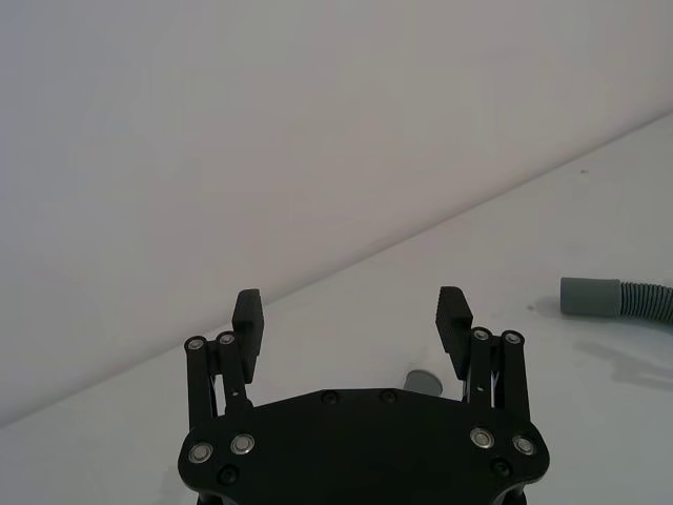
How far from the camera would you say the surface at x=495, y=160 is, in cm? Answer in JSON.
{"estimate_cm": 51.6}
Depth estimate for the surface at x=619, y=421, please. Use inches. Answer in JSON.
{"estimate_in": 9.5}
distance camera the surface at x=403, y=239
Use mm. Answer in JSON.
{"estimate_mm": 463}
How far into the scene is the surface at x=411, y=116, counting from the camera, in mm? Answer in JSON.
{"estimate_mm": 416}
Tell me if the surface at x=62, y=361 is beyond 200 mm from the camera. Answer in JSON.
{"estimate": true}
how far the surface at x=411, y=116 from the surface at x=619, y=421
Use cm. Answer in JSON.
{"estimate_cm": 30.9}
